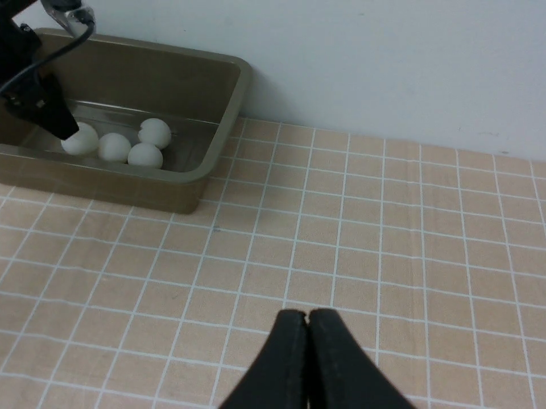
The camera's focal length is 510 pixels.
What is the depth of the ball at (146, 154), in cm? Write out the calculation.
Actual size ≈ 3.7 cm
Edge pixels: (129, 152), (162, 156)
Apparent size = sqrt((162 - 129)^2 + (156 - 152)^2) = 33 px
Depth = focal length * actual size / apparent size = 510 * 3.7 / 33 = 57.2 cm
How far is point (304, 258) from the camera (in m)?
0.559
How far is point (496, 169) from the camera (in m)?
0.667
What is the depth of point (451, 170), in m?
0.662
